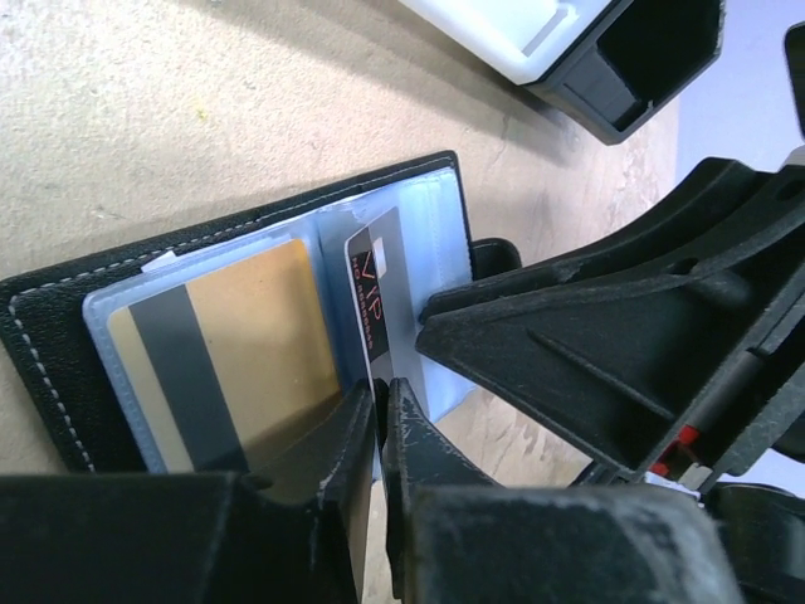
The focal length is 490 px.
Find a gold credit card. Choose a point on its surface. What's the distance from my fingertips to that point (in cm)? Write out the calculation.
Where the fingertips would meet: at (381, 388), depth ≈ 14.8 cm
Gold credit card: at (224, 352), depth ≈ 11.6 cm
Ahead = object depth - fingertip depth = 11.6 - 14.8 = -3.2 cm
Right of the fingertips ≈ -3.6 cm
Down from the fingertips ≈ -1.4 cm
Distance = √(ahead² + right² + down²) = √((-3.2)² + (-3.6)² + (-1.4)²) = 5.0 cm
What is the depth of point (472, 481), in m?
0.075
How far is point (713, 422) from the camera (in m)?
0.150
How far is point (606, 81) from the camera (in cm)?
22.6
